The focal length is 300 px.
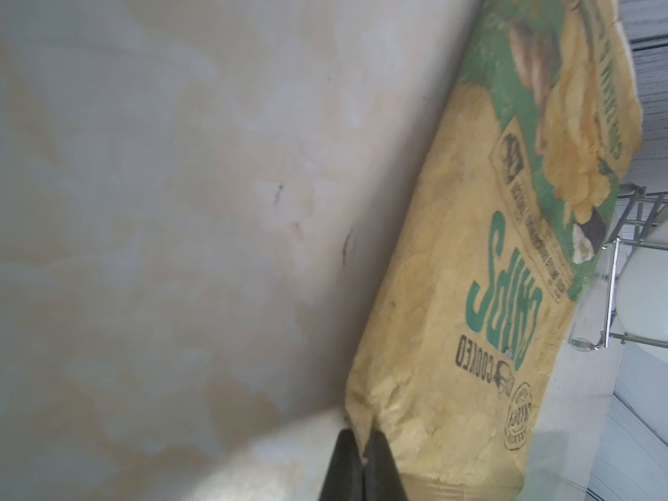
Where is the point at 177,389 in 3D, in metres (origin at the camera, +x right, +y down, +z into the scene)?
(-0.036, 0.031, 0.070)

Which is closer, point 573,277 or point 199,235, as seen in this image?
point 199,235

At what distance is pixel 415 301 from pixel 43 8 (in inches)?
3.96

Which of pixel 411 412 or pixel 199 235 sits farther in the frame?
pixel 411 412

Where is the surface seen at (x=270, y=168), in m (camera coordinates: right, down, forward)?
(-0.015, -0.019, 0.077)

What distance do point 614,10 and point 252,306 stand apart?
0.23 m

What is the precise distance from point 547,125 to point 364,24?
9.5 centimetres

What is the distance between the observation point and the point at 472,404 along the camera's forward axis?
0.12 m

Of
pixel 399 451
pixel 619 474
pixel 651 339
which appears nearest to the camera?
pixel 399 451

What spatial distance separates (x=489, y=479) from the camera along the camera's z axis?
0.458 ft

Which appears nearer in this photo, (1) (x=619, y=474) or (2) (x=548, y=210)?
(2) (x=548, y=210)

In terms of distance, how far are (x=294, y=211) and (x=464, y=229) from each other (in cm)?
6.2

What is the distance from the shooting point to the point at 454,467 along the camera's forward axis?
0.394ft

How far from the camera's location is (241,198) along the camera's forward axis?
0.07 metres

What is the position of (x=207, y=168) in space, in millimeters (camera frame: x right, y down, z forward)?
(-28, -17, 69)

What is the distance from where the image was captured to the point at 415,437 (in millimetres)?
102

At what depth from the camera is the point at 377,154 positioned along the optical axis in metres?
0.10

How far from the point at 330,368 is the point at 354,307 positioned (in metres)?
0.02

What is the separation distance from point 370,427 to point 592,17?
0.648 ft

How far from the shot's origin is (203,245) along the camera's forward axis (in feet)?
0.23

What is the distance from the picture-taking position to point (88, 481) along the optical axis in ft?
0.20

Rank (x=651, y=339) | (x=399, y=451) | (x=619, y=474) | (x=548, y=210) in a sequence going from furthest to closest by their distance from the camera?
(x=619, y=474) > (x=651, y=339) > (x=548, y=210) > (x=399, y=451)

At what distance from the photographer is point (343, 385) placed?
0.10 m
